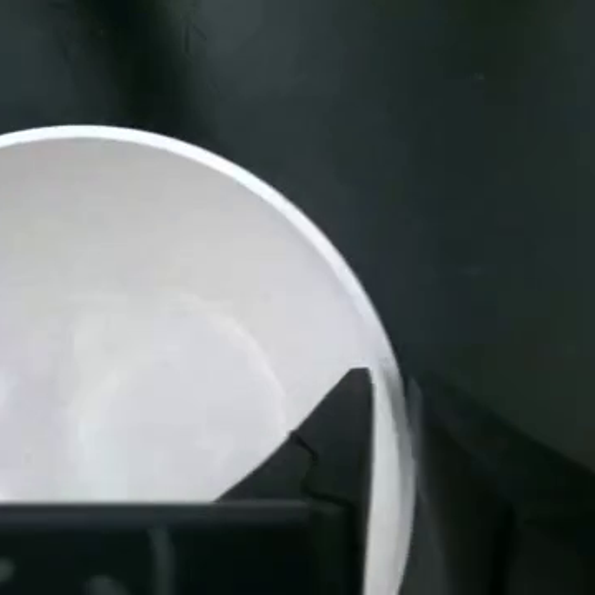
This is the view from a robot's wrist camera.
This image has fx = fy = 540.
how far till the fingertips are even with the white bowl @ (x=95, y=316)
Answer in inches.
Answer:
1.8in from the fingertips.
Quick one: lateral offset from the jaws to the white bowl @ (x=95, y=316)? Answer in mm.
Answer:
Should be 82mm left.
